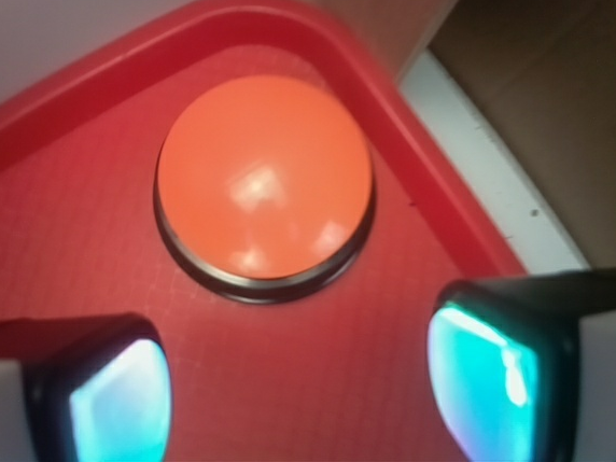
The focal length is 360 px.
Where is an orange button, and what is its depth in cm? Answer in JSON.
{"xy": [264, 182], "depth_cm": 11.3}
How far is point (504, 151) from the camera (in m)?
0.17
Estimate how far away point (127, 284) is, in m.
0.14
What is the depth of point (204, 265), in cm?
11.2
